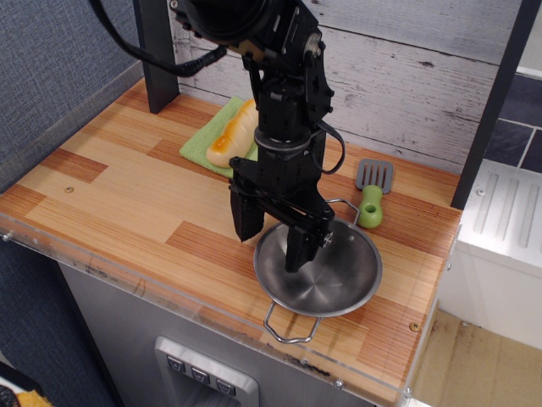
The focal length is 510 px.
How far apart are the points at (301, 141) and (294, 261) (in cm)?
9.6
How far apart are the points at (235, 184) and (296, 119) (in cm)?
9.3
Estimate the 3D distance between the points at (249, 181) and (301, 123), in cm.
8.0
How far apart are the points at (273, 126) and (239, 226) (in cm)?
11.0
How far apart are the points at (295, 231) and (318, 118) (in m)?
0.083
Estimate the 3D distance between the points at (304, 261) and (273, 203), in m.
0.054
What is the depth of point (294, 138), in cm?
34.8
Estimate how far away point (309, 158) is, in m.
0.376
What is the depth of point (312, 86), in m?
0.325
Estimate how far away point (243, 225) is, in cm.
42.3
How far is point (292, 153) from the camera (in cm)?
35.7
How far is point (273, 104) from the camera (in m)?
0.339
